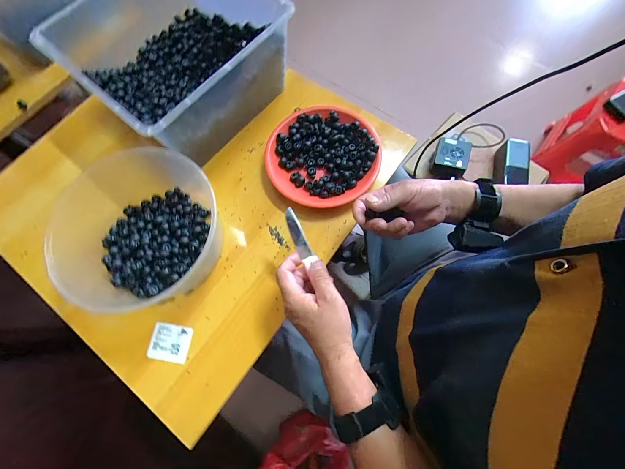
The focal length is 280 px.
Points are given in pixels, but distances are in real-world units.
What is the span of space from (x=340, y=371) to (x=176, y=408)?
0.251 meters

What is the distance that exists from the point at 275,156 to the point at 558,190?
16.46 inches

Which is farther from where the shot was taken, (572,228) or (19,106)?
(19,106)

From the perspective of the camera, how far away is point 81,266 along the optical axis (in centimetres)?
41.6

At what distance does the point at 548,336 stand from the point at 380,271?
376 millimetres

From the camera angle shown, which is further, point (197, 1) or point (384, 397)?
point (197, 1)

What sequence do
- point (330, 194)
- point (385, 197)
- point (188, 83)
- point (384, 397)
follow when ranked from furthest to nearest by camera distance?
1. point (188, 83)
2. point (330, 194)
3. point (385, 197)
4. point (384, 397)

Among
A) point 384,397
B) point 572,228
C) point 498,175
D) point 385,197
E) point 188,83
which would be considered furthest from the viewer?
point 498,175

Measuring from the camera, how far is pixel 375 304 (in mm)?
532

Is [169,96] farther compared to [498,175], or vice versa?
[498,175]

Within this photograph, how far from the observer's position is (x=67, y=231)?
404mm

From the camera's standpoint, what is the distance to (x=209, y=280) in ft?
1.459

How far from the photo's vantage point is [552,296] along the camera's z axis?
0.188 metres

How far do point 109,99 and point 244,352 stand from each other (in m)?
0.399

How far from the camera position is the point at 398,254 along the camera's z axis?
1.753ft

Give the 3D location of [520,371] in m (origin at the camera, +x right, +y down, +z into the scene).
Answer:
(0.131, 0.086, 0.174)

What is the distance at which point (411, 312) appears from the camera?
1.177 ft

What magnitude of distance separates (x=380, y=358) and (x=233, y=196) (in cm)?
36.0

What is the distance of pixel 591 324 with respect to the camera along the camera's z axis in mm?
158

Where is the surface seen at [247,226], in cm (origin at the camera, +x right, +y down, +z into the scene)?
(-11.0, -1.3, 46.8)

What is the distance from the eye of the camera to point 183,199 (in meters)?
0.474

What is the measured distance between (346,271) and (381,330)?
0.447m

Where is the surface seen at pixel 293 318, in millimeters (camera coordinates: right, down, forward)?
(-23, 101, 336)
